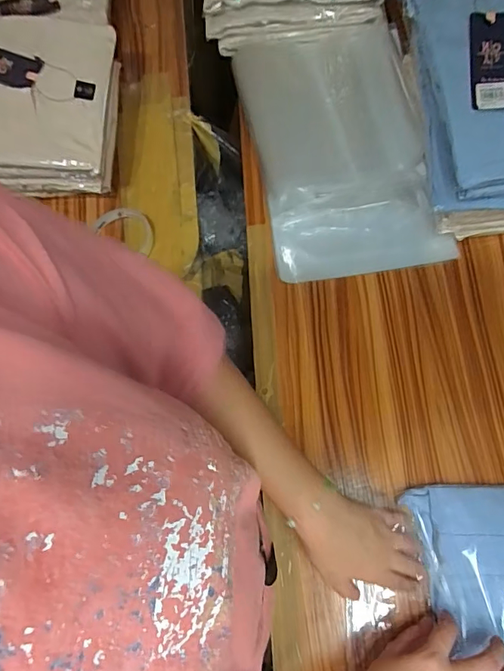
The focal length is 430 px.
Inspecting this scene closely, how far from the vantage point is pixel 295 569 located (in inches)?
17.19

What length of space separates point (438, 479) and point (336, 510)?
0.169 metres

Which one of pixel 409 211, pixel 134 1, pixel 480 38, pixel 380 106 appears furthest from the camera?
pixel 134 1

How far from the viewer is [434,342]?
51.6 cm

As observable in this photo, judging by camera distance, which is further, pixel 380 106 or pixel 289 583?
pixel 380 106

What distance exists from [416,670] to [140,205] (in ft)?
2.067

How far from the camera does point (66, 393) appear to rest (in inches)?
7.26

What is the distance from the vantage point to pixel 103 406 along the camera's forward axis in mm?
195

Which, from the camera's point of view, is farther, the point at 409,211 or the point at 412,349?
the point at 409,211

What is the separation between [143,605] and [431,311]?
1.525 ft

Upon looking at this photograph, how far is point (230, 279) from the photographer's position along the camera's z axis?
2.110 feet

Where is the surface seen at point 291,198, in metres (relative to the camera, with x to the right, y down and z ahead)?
(0.054, -0.169, 0.576)

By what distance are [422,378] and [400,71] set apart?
436 mm

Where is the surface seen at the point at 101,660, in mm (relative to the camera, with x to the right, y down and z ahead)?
(-62, 135, 170)

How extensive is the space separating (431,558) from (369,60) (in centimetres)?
69.2

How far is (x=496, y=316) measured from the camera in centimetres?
52.2

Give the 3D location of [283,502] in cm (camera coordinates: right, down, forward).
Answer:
(2.9, 14.6, 35.6)

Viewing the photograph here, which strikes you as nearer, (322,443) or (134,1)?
(322,443)

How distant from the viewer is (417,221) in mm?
563

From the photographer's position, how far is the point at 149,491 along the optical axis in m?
0.197

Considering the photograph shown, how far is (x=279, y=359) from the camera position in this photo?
0.525 m

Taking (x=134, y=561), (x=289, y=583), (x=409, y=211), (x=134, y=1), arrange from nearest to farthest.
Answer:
(x=134, y=561)
(x=289, y=583)
(x=409, y=211)
(x=134, y=1)

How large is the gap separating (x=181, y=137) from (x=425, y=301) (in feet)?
1.374
